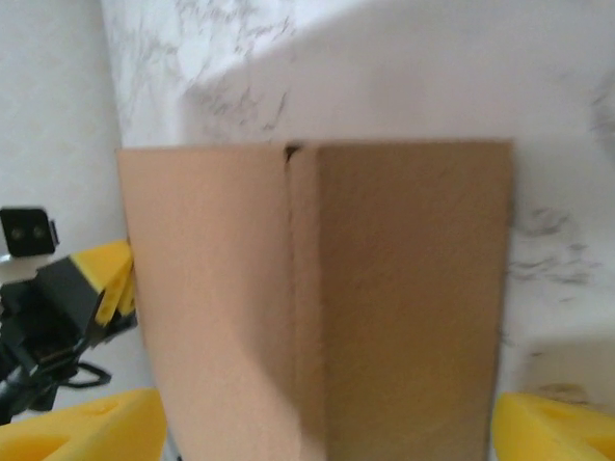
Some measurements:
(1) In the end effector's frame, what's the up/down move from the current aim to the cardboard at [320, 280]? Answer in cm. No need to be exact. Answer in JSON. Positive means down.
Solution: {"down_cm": -4}
